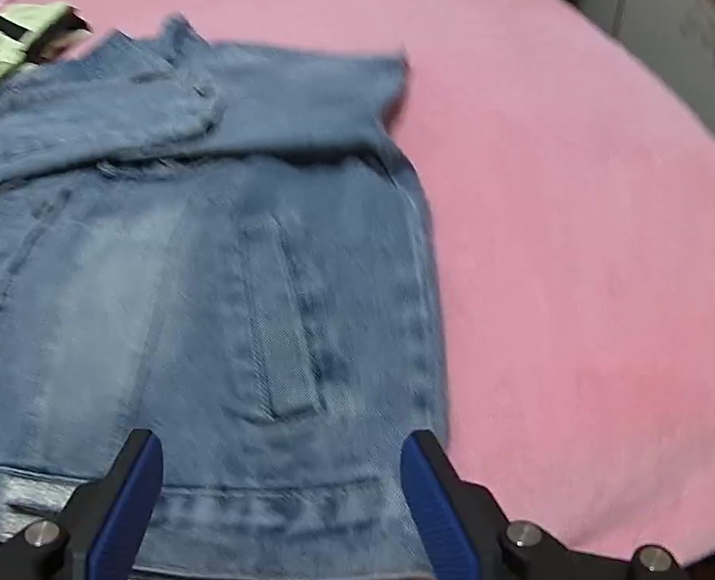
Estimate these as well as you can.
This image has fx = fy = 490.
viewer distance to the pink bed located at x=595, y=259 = 277 mm
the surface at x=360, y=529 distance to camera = 171 mm
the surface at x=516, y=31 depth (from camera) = 576 mm
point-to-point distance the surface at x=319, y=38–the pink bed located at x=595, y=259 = 430 mm
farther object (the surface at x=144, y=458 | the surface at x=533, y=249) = the surface at x=533, y=249
